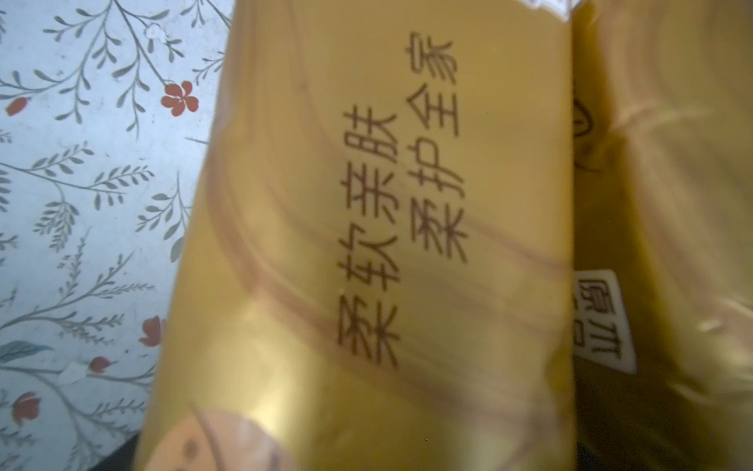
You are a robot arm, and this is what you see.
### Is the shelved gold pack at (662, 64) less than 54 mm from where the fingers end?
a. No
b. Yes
a. No

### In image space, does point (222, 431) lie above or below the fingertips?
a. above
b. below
b. below

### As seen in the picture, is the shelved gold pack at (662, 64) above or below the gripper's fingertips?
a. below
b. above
b. above

